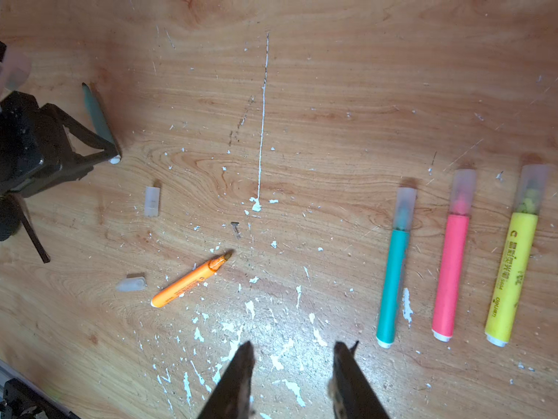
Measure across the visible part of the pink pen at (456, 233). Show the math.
True span ≈ 13.3 cm
Opposite edges: (440, 340), (466, 169)
Span in the image = √((466 − 440)² + (340 − 169)²) = 173 px
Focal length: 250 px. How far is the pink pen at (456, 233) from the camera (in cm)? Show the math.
Distance from the camera = focal length × true span ÷ span in the image = 250 × 13.3 ÷ 173 = 19.2 cm
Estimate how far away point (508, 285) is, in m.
0.190
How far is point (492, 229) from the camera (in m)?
0.205
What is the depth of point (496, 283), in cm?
19.8
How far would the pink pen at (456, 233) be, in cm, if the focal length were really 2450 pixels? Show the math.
Distance from the camera = focal length × true span ÷ span in the image = 2450 × 13.3 ÷ 173 = 188.4 cm
